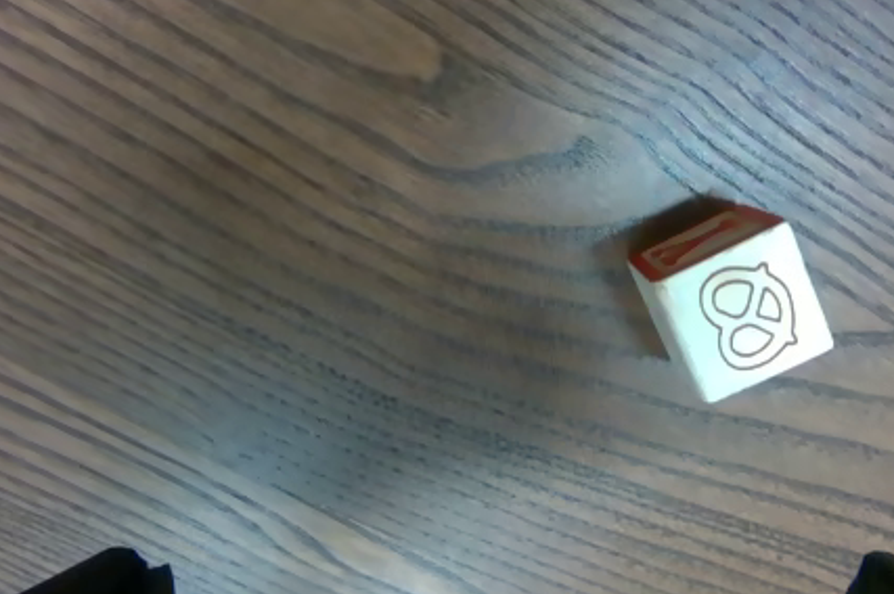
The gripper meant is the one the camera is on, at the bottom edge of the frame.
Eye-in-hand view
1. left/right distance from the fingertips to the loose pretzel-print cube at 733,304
5.2cm right
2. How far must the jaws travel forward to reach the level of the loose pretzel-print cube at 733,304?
5.9cm
